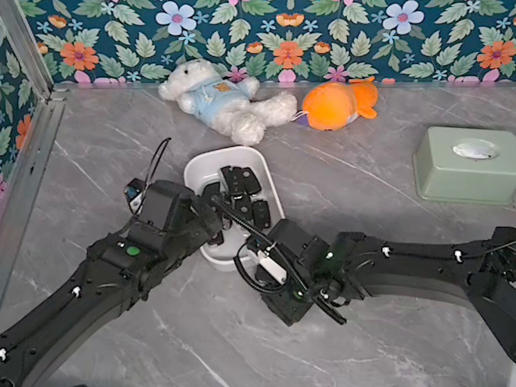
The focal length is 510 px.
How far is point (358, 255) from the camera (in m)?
0.641
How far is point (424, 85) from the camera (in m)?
1.258
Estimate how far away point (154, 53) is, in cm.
119.2
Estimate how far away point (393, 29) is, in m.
1.145
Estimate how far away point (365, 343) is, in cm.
85.2
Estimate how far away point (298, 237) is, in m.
0.716
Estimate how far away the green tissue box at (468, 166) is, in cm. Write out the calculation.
Opposite edges: (466, 204), (470, 127)
True size ≈ 15.4 cm
Size in pixels = √((470 - 466)² + (204 - 127)²) = 77 px
Depth = focal length · true size / size in pixels = 510 · 15.4 / 77 = 102.0 cm
